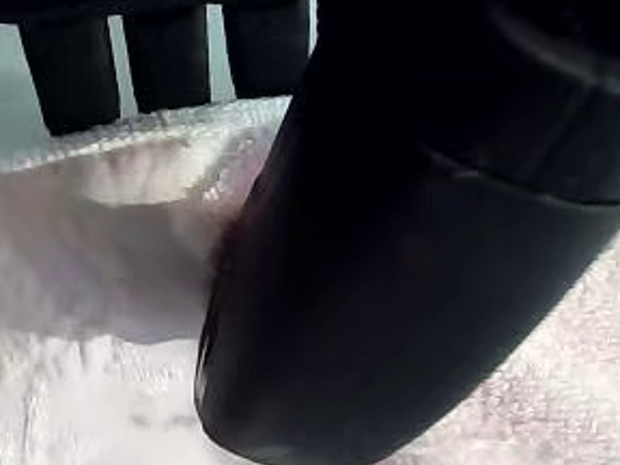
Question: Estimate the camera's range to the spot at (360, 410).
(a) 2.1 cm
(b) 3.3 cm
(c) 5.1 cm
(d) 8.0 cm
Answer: (d)

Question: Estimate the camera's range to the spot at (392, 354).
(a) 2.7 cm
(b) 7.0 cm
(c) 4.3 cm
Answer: (b)

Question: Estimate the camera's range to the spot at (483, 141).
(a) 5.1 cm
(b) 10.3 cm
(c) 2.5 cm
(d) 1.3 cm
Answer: (a)

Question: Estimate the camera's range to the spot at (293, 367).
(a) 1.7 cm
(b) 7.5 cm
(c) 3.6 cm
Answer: (b)

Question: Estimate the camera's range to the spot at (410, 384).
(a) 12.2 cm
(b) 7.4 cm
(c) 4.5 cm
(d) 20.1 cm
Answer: (b)

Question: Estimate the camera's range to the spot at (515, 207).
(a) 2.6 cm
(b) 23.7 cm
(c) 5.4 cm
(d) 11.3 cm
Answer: (c)

